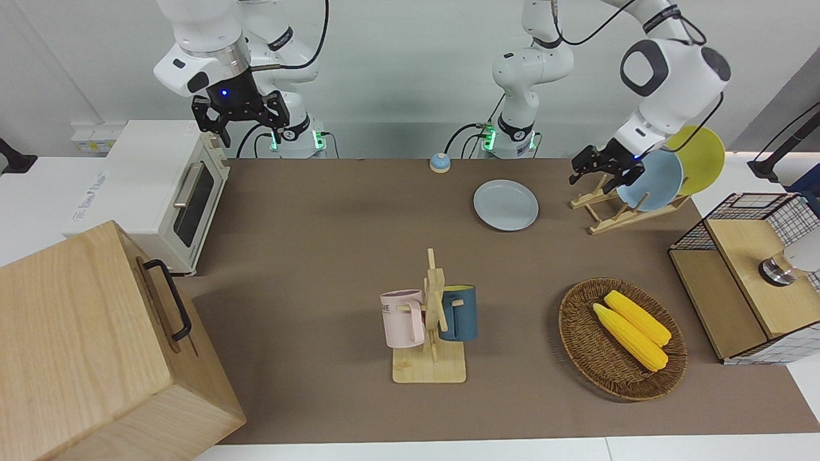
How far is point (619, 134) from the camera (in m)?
0.754
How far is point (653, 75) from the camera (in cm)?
71.6
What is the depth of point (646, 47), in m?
0.725
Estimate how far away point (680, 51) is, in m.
0.694
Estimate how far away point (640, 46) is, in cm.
73.6
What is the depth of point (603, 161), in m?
0.858
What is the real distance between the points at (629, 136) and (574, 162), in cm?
15.2
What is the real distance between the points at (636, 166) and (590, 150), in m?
0.120
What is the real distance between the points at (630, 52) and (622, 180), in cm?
28.3
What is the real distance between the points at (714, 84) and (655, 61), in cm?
10.3
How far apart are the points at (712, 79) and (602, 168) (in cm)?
25.2
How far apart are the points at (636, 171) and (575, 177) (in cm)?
12.6
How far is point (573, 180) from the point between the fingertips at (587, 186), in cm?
5.2
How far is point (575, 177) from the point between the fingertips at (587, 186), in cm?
5.5
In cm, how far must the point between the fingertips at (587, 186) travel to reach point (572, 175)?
5.9
